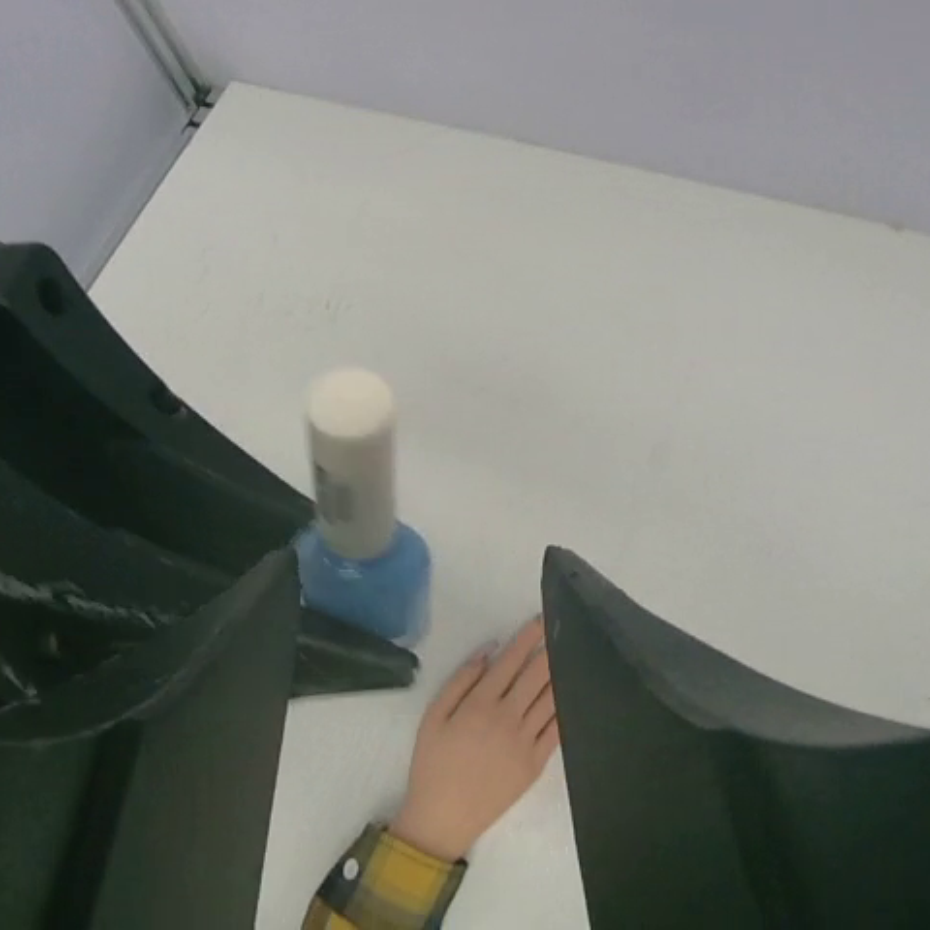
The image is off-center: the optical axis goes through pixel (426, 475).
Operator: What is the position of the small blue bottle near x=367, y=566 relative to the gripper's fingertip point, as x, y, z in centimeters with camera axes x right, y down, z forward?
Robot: (-1.1, 0.1, 0.6)
